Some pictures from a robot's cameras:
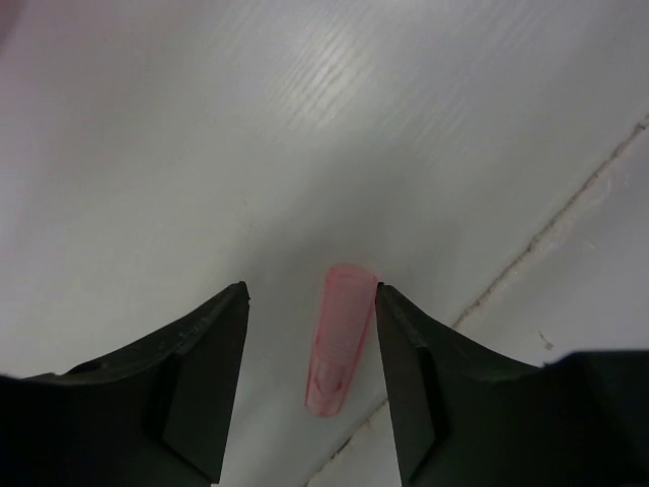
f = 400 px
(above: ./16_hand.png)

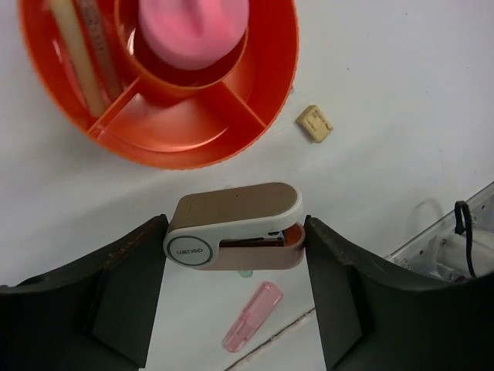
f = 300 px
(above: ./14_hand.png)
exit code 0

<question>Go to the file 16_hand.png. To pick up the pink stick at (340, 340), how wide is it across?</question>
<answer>About 25 mm</answer>
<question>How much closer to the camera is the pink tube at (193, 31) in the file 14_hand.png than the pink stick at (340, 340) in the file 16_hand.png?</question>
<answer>91 mm</answer>
